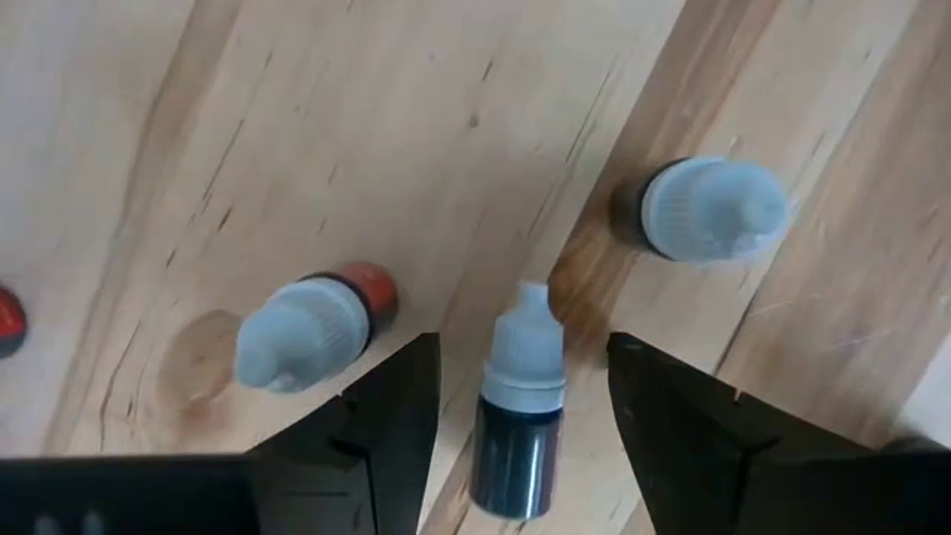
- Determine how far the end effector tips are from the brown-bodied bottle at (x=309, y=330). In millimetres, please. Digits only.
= 51
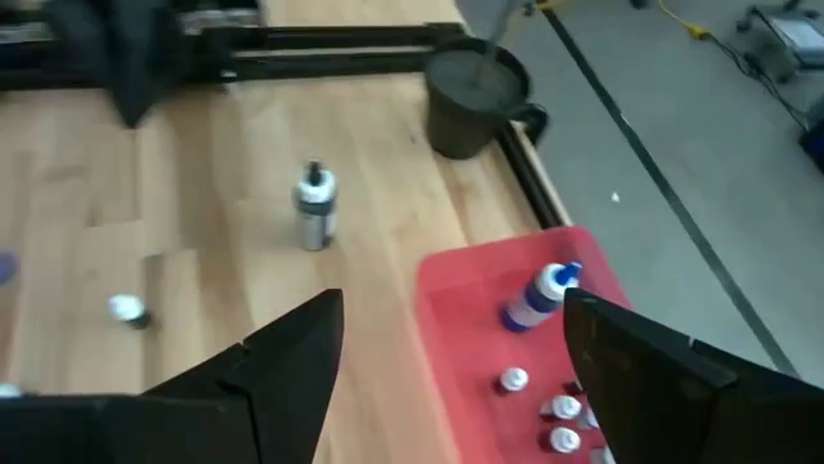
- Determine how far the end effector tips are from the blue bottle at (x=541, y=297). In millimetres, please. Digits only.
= 258
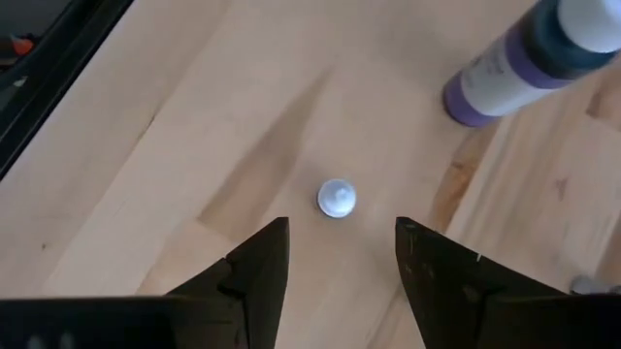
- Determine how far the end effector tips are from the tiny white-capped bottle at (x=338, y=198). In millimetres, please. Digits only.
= 32
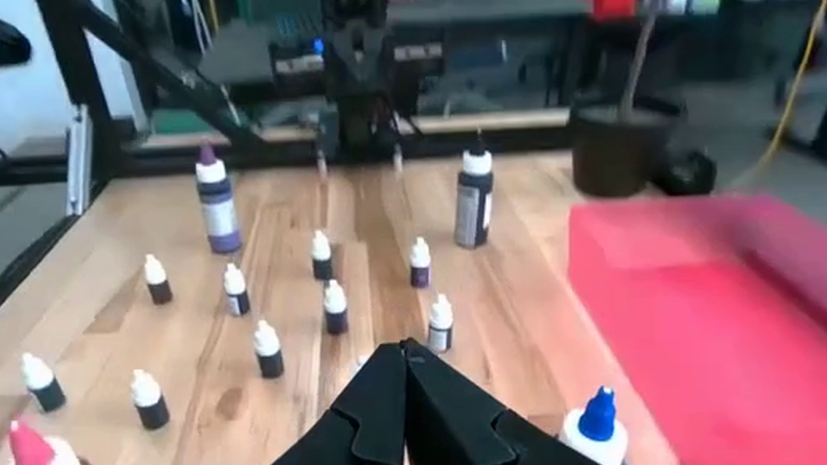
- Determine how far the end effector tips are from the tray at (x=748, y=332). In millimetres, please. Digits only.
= 425
